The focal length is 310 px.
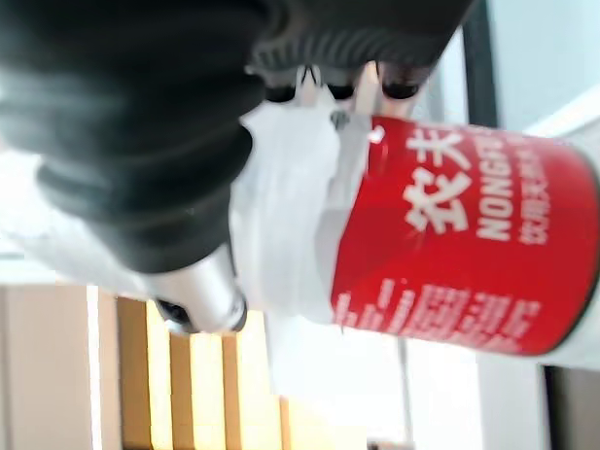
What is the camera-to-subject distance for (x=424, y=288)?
8.8 cm

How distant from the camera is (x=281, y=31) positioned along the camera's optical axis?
0.06m

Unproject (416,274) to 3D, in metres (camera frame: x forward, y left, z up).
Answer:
(0.087, -0.033, -0.014)

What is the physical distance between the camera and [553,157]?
92mm

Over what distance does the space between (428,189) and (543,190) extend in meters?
0.03

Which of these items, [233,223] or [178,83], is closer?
[178,83]

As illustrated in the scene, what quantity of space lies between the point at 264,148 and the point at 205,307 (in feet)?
0.16

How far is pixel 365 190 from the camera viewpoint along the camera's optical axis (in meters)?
0.09

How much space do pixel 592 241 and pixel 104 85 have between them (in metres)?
0.11

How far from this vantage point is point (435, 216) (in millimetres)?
85

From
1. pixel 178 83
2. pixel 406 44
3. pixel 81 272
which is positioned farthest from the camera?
pixel 81 272

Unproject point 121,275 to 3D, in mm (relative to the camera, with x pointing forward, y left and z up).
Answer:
(100, 60, -17)

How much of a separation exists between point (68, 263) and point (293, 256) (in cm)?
7.6

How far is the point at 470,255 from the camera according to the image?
85mm

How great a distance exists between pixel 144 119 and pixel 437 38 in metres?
0.07

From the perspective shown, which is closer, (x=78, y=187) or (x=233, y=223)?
(x=78, y=187)

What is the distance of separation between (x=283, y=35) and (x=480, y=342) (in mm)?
100

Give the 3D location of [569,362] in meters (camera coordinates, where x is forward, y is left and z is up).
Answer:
(0.095, -0.083, -0.042)

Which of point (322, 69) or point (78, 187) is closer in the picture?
point (78, 187)

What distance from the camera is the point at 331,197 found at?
8.8 centimetres

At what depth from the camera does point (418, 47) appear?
0.245 feet

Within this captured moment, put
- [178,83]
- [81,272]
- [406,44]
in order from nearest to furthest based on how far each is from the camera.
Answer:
[178,83] < [406,44] < [81,272]

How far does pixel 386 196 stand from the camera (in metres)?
0.09
